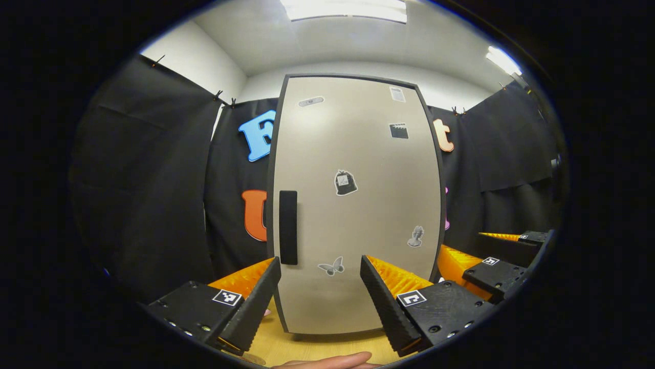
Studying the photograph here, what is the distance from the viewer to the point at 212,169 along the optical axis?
2.742 ft

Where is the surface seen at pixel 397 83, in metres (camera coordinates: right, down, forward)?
(0.216, -0.354, 0.369)

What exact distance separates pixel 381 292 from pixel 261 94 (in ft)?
6.751

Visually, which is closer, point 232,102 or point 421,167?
point 421,167

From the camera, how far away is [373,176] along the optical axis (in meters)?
0.318

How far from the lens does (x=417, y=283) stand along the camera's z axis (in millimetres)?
80

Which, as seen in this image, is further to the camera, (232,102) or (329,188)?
(232,102)

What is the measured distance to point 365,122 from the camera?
341mm

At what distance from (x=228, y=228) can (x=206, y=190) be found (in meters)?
0.300

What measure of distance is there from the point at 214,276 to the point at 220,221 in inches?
17.39

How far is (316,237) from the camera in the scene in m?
0.298

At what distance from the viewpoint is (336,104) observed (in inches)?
13.87

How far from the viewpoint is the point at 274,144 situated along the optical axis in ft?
1.110

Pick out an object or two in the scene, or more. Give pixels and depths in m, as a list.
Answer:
- handle [288,227]: 0.296 m

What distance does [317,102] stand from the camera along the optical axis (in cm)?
35.5

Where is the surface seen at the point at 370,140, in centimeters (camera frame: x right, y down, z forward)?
(9.5, -11.3, 33.2)

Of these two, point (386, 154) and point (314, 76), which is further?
point (314, 76)

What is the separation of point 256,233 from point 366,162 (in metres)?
0.757
